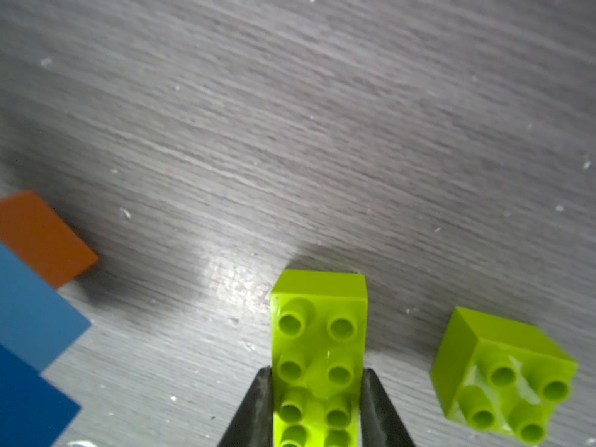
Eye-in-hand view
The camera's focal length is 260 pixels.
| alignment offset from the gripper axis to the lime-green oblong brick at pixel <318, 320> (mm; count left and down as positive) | 8, -29 |
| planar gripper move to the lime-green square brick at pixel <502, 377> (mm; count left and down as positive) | -50, -13 |
